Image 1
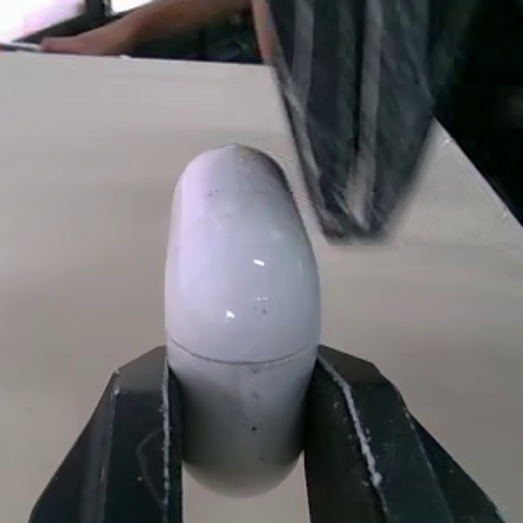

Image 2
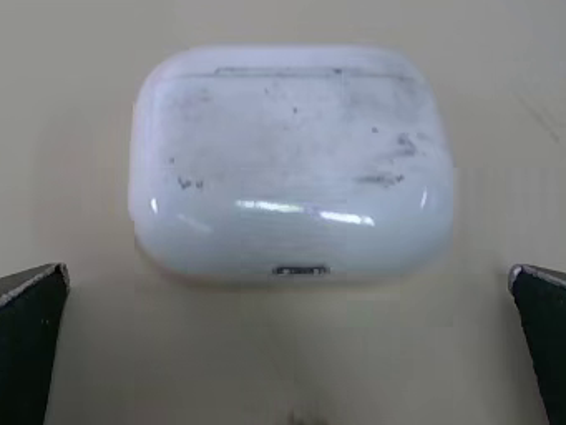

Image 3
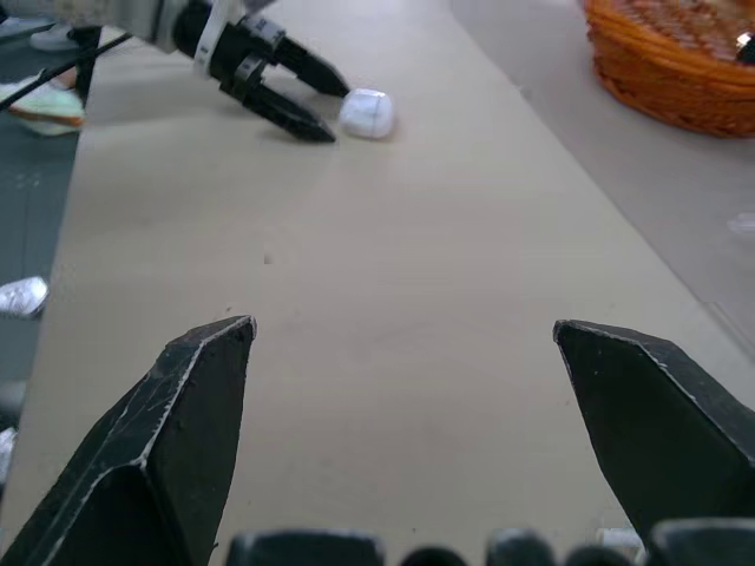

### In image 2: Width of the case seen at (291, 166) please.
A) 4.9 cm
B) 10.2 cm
A

